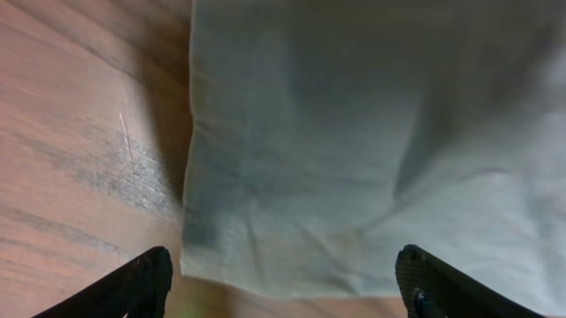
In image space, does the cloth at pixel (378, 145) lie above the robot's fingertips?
Yes.
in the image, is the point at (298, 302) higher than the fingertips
No.
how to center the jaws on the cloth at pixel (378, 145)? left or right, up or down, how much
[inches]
Translate 1.3 inches right and 1.2 inches up.
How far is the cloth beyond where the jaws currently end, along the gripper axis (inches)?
About 1.0 inches.
